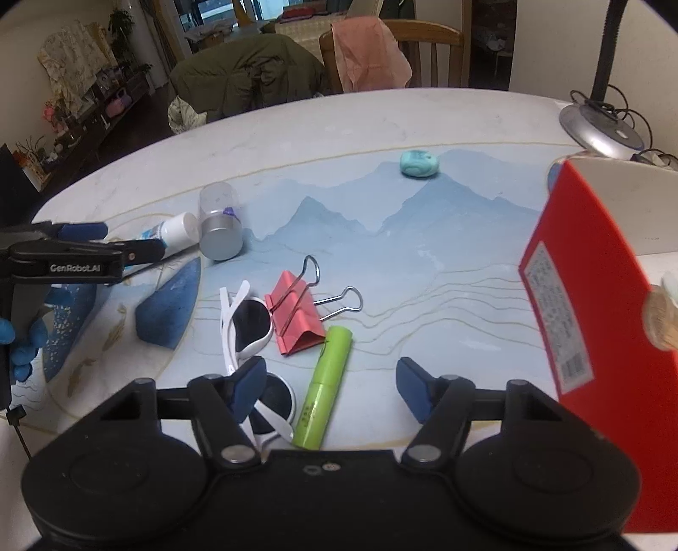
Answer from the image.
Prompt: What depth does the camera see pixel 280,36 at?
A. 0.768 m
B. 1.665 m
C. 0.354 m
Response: A

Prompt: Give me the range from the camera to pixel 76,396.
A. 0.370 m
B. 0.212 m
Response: B

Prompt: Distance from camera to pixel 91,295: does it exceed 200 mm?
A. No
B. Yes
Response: B

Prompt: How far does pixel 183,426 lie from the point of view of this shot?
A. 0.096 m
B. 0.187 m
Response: B

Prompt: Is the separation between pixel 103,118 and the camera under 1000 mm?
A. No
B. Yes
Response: A

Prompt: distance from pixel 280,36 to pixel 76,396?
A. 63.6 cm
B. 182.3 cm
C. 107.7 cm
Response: C

